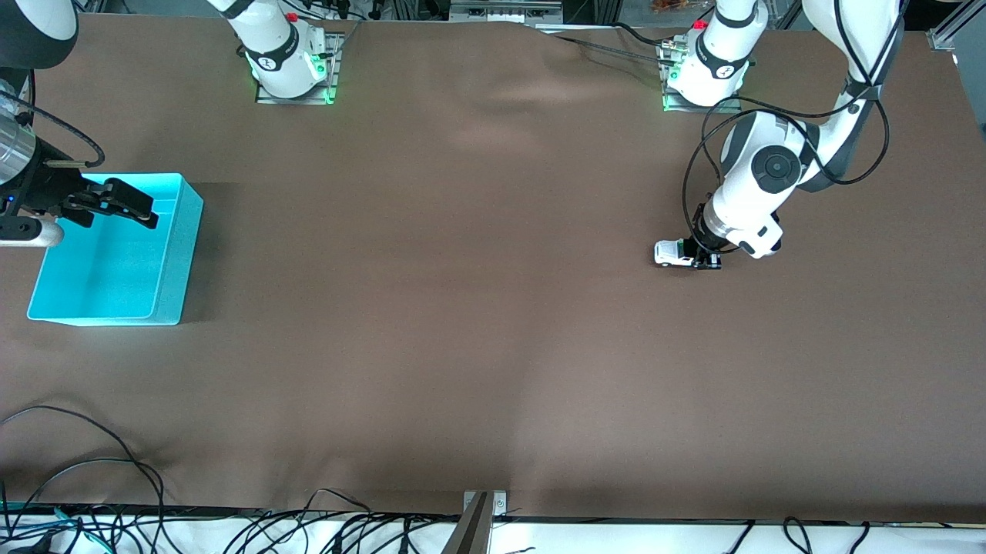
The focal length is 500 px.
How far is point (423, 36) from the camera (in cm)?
130.6
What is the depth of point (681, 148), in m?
1.21
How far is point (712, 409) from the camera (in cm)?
101.4
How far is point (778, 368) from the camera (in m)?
1.04
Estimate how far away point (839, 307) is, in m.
1.09
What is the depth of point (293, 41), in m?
1.16
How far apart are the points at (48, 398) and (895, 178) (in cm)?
192.6
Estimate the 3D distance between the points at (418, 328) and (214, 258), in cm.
48.9
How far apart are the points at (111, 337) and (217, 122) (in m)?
0.55
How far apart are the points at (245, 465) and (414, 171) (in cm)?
71.7
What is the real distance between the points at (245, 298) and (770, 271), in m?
1.15
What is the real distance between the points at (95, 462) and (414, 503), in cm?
63.3
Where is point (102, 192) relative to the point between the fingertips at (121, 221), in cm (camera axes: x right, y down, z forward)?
4.9, -2.4, -9.8
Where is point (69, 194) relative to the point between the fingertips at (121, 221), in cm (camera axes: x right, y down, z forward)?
2.9, -1.9, -11.9
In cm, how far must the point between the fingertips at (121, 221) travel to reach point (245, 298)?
40.9
